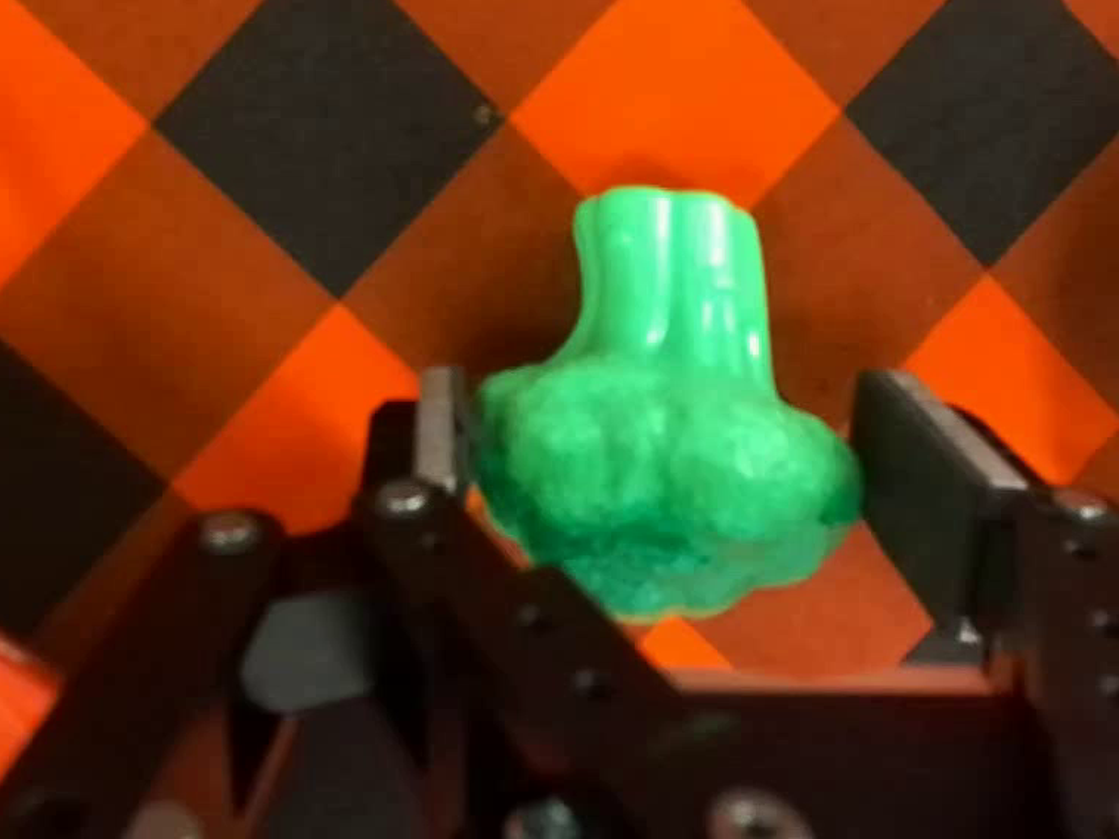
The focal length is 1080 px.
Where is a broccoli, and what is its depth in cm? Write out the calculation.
Position in the image: (673, 403)
Opposite edges: (578, 268), (723, 612)
Span in the image = sqrt((723 - 578)^2 + (612 - 268)^2) = 373 px
Real span ≈ 5.3 cm
Depth = focal length * real span / span in the image = 1080 * 5.3 / 373 = 15.3 cm
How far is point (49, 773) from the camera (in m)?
0.084
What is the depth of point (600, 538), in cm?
14.3
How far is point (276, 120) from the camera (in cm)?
17.0
